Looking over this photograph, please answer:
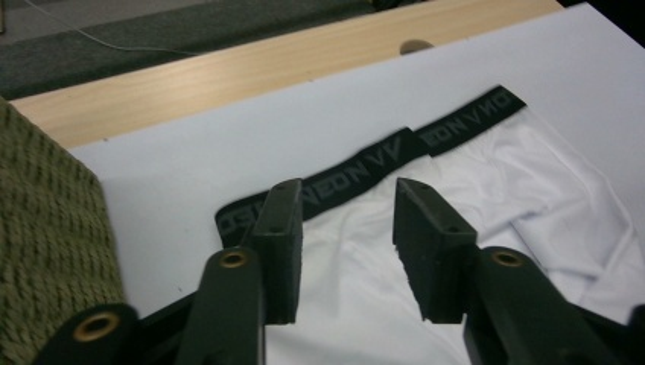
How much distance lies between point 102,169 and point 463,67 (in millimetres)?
376

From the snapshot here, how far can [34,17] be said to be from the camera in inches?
51.76

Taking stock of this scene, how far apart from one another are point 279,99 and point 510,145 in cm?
23.2

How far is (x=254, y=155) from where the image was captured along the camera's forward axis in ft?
0.974

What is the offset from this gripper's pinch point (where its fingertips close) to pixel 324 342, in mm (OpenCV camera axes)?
(-8, 105, 117)

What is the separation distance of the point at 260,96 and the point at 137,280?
0.196m

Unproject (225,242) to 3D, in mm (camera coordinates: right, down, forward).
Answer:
(-72, 45, 247)

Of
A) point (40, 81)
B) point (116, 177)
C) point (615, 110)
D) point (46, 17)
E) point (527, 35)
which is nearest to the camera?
point (116, 177)

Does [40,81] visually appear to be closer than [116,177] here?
No

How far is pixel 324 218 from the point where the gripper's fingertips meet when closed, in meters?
0.162

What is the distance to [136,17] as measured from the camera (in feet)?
4.486

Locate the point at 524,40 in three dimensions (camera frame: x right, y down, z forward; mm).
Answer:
(245, -173, 398)

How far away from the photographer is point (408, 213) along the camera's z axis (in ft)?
0.300

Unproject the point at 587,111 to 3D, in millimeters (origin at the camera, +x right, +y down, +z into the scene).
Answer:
(283, -76, 349)

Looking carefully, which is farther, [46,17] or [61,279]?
[46,17]

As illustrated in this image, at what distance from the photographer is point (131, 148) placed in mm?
293

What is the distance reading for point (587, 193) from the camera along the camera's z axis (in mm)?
303

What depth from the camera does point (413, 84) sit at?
0.351 metres

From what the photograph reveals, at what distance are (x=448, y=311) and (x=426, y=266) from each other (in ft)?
0.036

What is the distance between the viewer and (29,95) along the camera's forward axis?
1.152 m

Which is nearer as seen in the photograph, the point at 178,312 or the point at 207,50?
the point at 178,312

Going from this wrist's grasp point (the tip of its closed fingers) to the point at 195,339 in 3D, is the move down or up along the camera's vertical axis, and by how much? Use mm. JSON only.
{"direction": "down", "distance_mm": 17}

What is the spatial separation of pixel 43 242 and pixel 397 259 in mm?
227

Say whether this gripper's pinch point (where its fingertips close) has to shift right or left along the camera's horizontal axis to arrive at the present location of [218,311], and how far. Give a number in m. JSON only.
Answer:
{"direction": "left", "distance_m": 0.027}

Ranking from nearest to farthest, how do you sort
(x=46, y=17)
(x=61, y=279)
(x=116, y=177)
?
(x=61, y=279)
(x=116, y=177)
(x=46, y=17)

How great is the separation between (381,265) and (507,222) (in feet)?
0.395

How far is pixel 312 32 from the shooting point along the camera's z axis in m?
0.409
